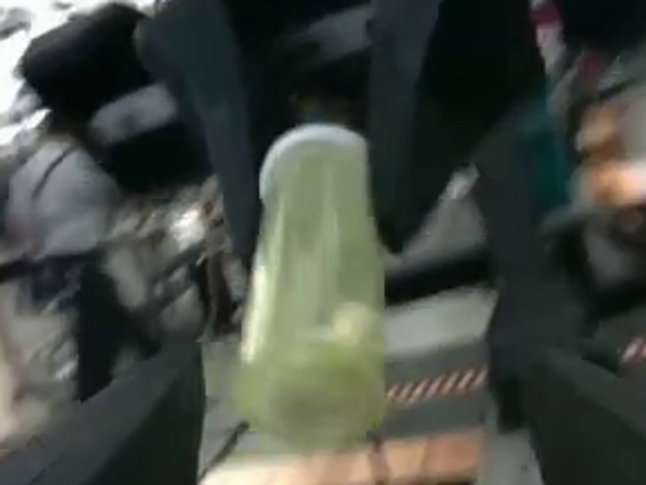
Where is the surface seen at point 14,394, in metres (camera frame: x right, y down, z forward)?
(-1.893, 0.931, 4.354)

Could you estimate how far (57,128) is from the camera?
8.99 inches

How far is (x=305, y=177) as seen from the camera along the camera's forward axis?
14.2 cm

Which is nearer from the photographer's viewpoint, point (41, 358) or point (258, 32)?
point (258, 32)

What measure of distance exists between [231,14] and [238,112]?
33 millimetres

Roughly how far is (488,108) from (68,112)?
0.131 meters

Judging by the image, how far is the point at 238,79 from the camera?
17.7 cm

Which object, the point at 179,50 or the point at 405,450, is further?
the point at 405,450

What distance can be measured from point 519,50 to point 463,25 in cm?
1.8

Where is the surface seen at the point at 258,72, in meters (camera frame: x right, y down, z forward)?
(-0.017, -0.045, 0.191)

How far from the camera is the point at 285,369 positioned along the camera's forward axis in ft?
0.340

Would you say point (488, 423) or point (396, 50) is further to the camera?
point (488, 423)

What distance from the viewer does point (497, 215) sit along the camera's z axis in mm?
549

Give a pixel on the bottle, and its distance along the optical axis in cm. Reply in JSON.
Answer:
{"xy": [318, 311], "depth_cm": 11.5}

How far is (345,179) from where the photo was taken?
0.463 feet

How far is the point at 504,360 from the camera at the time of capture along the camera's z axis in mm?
509

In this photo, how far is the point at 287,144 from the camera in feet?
0.493
